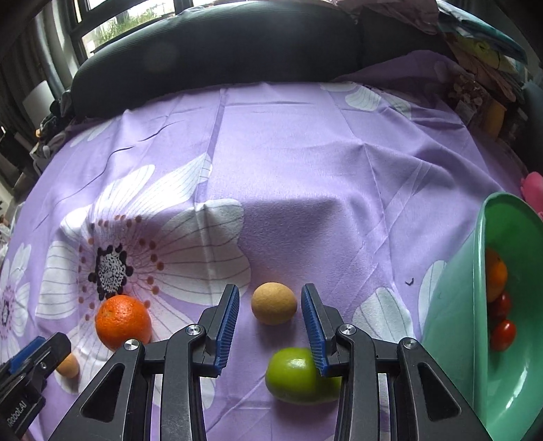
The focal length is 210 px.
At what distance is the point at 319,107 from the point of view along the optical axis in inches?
10.76

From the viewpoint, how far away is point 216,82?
0.366 m

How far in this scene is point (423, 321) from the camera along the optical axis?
113mm

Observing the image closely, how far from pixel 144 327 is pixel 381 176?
0.229m

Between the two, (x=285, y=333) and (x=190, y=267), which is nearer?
(x=285, y=333)

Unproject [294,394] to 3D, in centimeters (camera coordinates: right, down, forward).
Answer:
(1.1, 8.3, 7.7)

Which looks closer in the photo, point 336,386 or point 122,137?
point 336,386

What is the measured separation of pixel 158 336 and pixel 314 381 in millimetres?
110

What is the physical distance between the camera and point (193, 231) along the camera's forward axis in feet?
0.461

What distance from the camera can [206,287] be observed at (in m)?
0.139

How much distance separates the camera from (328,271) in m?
0.125

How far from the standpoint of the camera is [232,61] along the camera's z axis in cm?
34.1

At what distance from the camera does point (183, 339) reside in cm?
6.8

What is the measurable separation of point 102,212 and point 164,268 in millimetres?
87

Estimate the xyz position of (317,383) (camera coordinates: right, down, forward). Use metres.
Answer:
(0.022, 0.075, 0.076)

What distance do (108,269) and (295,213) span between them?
0.156m

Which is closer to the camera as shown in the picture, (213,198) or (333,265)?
(333,265)

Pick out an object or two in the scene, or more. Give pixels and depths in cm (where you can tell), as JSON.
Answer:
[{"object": "green bowl", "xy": [456, 309]}, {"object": "green fruit", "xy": [294, 375], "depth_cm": 8.2}, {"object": "dark sofa cushion", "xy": [209, 52]}, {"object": "pink toy", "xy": [534, 191]}]
